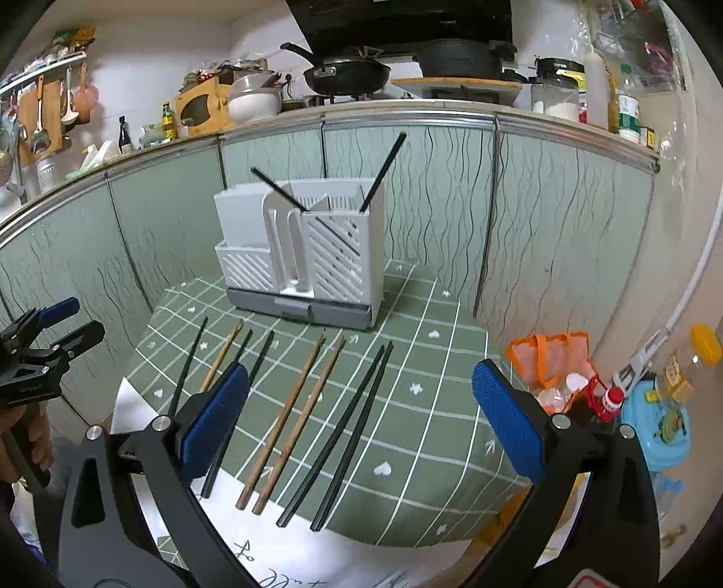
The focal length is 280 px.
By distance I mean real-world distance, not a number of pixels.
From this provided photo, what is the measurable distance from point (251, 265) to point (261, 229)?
54 mm

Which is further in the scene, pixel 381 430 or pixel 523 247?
pixel 523 247

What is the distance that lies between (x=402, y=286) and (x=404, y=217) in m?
0.302

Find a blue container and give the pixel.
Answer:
(660,425)

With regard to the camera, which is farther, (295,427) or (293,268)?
(293,268)

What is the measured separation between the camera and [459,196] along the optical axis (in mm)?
610

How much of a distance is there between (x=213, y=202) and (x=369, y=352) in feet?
2.865

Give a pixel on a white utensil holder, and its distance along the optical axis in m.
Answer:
(303, 251), 0.343 m

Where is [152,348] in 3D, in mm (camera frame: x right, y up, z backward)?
(-326, -94, -346)

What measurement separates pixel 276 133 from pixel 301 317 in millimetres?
635

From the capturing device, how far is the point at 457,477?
0.198 metres

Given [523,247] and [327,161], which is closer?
[523,247]

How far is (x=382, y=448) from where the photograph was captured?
0.231 meters

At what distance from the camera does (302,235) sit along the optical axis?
1.084 feet

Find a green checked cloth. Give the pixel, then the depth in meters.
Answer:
[429, 407], 0.266 meters

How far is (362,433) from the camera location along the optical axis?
247 millimetres

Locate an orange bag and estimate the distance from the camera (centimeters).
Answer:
[549,362], 52.6 centimeters

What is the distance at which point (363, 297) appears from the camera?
35.4cm

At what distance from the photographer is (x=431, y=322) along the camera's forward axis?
0.386 metres

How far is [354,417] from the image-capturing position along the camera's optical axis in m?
0.263

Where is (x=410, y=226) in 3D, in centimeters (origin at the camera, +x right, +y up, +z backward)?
(13.8, 16.4, -70.9)
